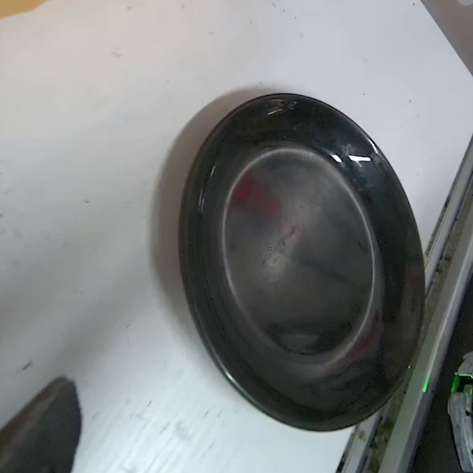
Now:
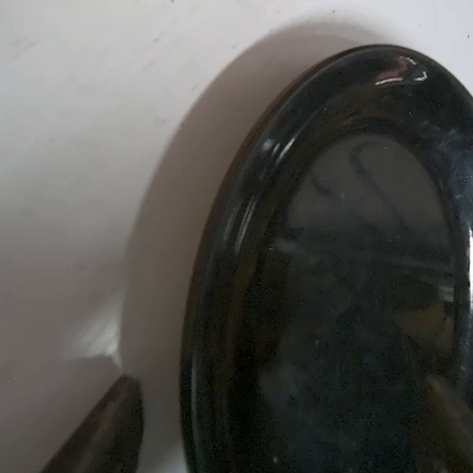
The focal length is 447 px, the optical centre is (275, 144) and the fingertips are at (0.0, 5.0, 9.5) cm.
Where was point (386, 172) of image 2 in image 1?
[287, 162]
